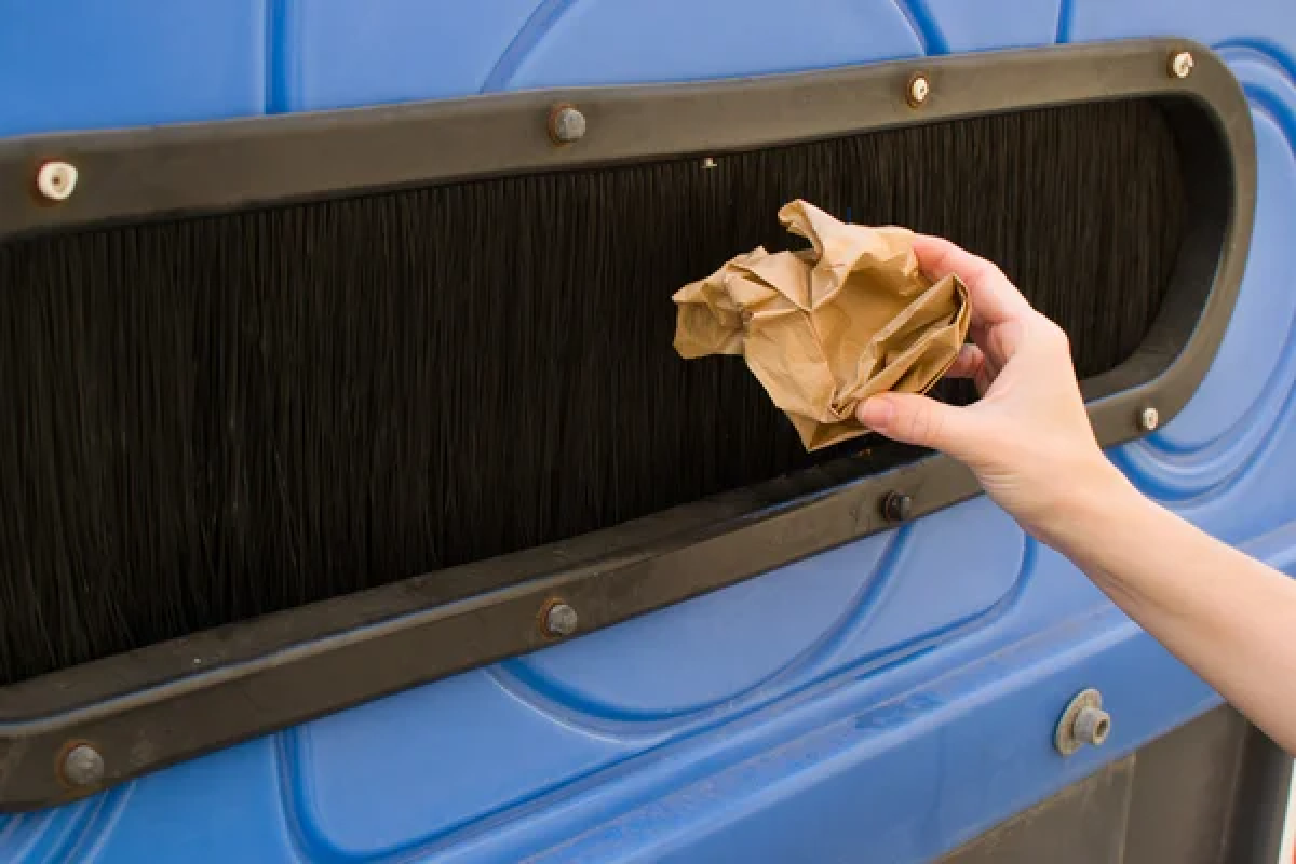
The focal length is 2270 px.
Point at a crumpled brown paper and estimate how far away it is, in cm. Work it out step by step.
Location: (828, 320)
Edge pixels: (679, 316), (966, 327)
Apparent size = √((966 - 679)² + (327 - 316)²) = 287 px
Actual size ≈ 13.5 cm
Distance from the camera = focal length × actual size / apparent size = 2270 × 13.5 / 287 = 106.8 cm
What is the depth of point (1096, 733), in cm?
143.2
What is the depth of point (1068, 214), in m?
1.342
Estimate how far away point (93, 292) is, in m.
0.959
